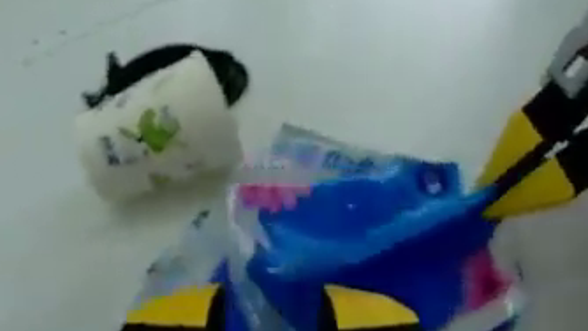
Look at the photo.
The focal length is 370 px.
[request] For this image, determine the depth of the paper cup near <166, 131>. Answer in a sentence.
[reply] The paper cup near <166, 131> sits 183 millimetres from the camera.
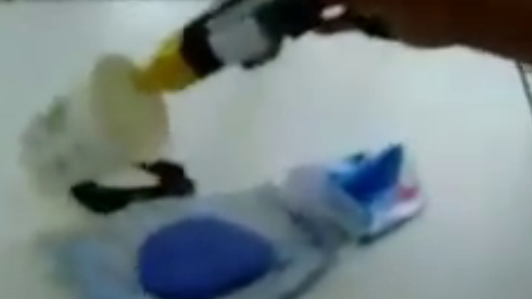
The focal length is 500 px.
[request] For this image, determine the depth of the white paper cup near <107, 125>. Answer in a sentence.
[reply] The white paper cup near <107, 125> sits 285 millimetres from the camera.
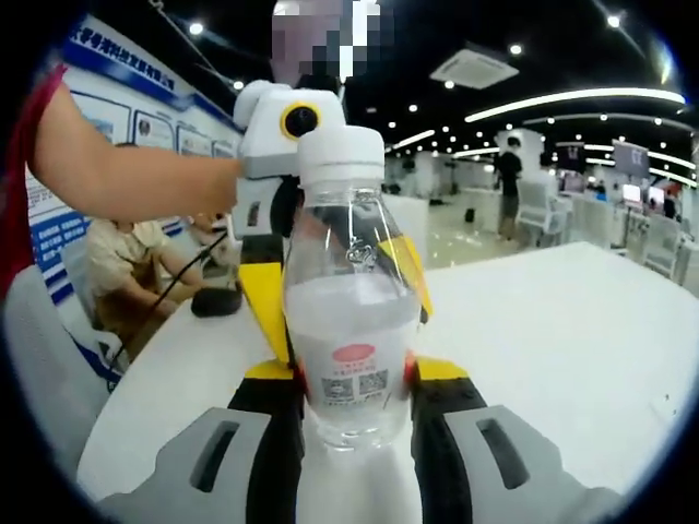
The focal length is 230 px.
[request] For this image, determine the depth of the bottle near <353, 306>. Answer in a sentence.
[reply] The bottle near <353, 306> sits 69 millimetres from the camera.
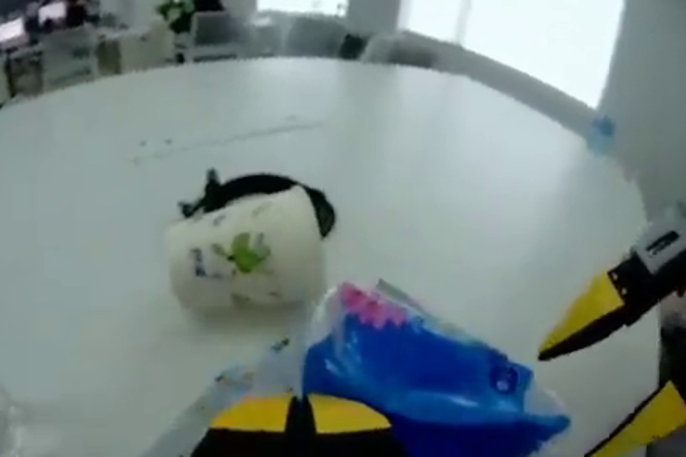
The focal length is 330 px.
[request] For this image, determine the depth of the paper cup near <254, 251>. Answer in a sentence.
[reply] The paper cup near <254, 251> sits 171 millimetres from the camera.
